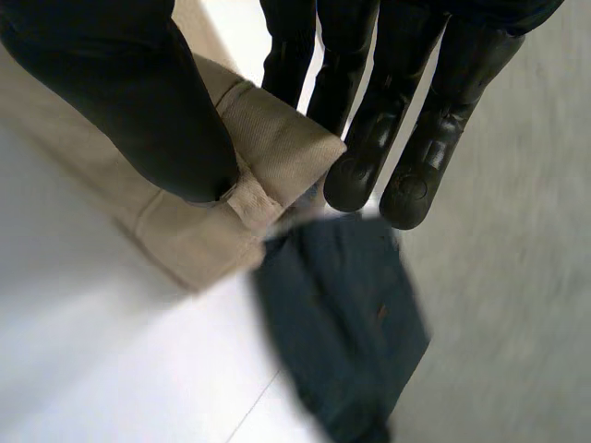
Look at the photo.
Prompt: Checking: how far is the surface at x=382, y=398 from my camera right now in centimetres? Roughly is fine.
Response: ~35 centimeters

Prompt: Depth estimate for the surface at x=373, y=363, please. (in centimetres) Roughly is fine.
Response: ~34 centimeters

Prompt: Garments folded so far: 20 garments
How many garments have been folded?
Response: 20 garments have been folded so far.

Prompt: Tell me how far into the scene the dark blue garment located at x=342, y=323 sits, measured from the camera. (in centimetres) Roughly is fine.
Response: ~31 centimeters

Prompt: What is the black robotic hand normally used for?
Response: It is used for grasping and handling objects.

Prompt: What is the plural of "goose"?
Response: The plural of "goose" is "geese".

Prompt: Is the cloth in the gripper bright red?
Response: No, it's tan.

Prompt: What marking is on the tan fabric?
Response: It has visible seam lines running across it.

Prompt: Work out how far the surface at x=382, y=398 is from the dark blue garment located at x=342, y=323. (in centimetres) Roughly is fine.
Response: ~10 centimeters

